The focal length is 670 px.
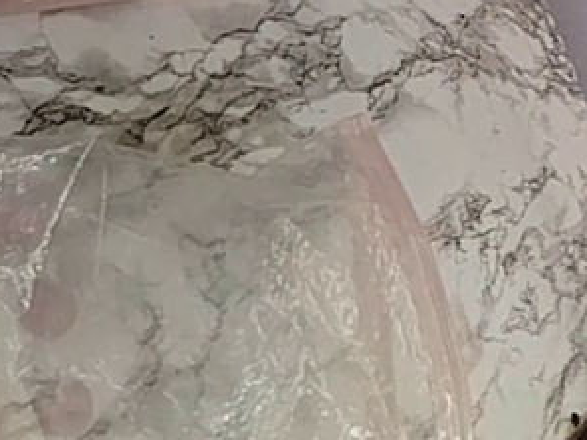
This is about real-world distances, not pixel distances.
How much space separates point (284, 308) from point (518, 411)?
238 millimetres

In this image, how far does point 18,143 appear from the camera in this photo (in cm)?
26.3

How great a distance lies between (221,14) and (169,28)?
3.9 cm

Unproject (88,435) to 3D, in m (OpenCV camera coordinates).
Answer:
(-0.081, 0.090, 0.257)

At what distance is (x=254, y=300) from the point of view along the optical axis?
33.1 cm

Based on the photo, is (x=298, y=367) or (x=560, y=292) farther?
(x=560, y=292)

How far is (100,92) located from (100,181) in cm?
4.3

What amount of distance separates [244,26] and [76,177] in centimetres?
14.6

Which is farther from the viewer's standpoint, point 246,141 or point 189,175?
point 246,141

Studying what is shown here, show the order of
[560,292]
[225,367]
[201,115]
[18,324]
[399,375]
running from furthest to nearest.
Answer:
[560,292]
[399,375]
[201,115]
[225,367]
[18,324]

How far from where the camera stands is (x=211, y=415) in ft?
0.98

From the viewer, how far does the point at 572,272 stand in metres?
0.58

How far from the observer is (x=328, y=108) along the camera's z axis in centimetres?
40.2

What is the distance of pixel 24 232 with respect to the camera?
0.845 ft

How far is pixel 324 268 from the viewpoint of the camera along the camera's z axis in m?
0.37

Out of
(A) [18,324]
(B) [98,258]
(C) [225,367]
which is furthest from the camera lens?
(C) [225,367]

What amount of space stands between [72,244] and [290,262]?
0.12 m

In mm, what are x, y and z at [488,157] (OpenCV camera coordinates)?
(157, -47, 521)

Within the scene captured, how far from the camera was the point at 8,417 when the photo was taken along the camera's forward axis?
0.24 m

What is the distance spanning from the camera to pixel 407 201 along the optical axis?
0.43 m

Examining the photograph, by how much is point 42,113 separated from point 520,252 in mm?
390

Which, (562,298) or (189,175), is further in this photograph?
(562,298)

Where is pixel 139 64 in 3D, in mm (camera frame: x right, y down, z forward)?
(-75, -76, 316)
